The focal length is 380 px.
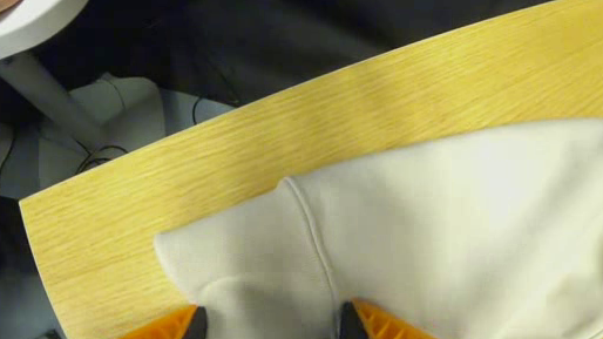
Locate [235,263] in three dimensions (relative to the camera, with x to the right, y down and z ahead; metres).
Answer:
(-0.026, 0.042, 0.142)

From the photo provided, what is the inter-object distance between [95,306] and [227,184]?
0.085 metres

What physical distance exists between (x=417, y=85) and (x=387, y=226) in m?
0.083

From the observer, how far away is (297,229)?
0.147 metres

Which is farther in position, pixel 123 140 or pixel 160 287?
pixel 123 140

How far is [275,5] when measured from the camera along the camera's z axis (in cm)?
73.8

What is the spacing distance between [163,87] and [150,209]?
40.73 inches

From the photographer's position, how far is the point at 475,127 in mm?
176

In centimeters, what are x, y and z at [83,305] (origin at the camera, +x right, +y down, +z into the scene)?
(-9.3, 6.8, 13.3)

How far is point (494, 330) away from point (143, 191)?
17.5cm

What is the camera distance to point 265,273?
0.142 meters

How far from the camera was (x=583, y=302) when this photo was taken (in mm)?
156

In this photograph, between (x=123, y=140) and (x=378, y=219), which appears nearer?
(x=378, y=219)

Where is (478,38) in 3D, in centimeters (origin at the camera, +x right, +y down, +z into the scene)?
(10.6, -8.7, 19.3)

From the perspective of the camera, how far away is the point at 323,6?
71.4 cm

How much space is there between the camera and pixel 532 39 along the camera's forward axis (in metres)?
0.199

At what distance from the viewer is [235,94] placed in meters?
1.052

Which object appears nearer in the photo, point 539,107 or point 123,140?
point 539,107

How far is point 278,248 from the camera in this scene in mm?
145

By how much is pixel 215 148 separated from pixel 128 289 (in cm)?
7.9

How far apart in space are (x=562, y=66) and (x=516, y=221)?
131mm
